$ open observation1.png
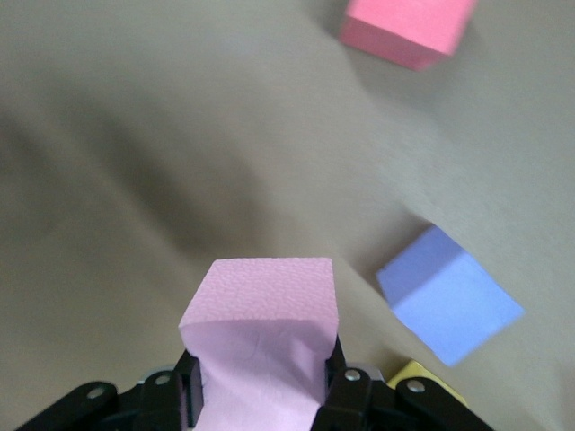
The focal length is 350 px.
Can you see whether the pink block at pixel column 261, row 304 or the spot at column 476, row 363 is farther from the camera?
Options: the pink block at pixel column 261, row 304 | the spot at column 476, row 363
the spot at column 476, row 363
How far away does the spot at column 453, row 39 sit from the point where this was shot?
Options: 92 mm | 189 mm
189 mm
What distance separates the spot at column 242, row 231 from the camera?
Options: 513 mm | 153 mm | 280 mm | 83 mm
280 mm
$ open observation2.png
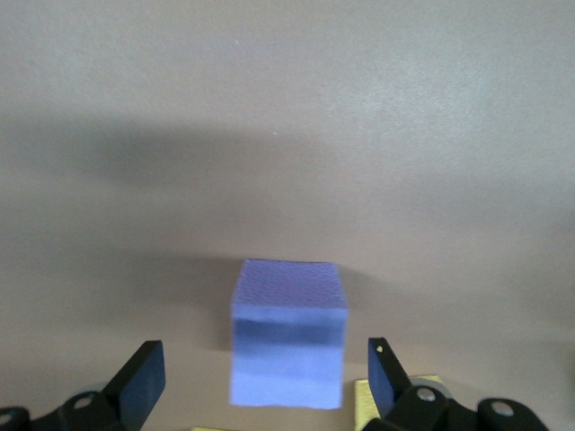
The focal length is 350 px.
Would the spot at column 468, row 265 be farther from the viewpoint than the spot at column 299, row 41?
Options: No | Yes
Yes
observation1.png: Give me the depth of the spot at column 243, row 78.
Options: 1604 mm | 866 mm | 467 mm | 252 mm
252 mm
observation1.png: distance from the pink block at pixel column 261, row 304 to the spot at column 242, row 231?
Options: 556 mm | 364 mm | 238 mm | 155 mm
155 mm
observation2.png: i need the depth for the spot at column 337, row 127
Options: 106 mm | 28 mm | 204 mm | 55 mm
204 mm
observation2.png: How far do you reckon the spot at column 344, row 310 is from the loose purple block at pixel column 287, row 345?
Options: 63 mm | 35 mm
35 mm
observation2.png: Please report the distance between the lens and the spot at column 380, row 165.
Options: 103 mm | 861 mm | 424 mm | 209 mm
209 mm
